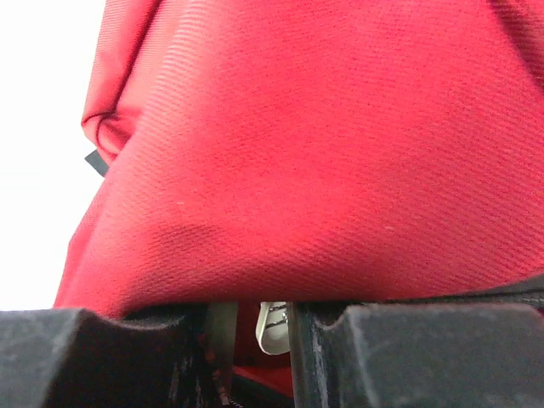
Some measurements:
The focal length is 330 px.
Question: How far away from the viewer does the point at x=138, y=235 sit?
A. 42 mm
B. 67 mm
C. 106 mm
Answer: B

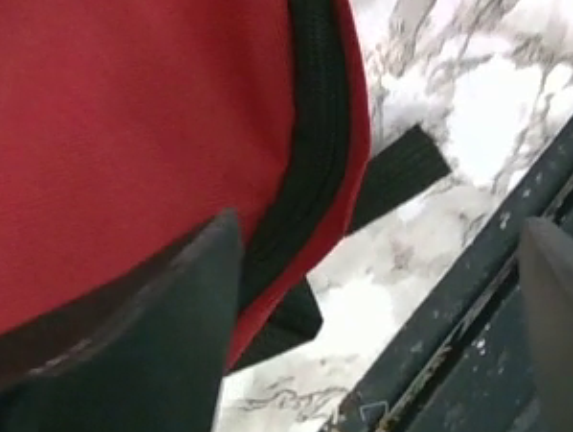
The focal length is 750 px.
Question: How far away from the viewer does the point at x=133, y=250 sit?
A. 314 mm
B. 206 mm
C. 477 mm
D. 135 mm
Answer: B

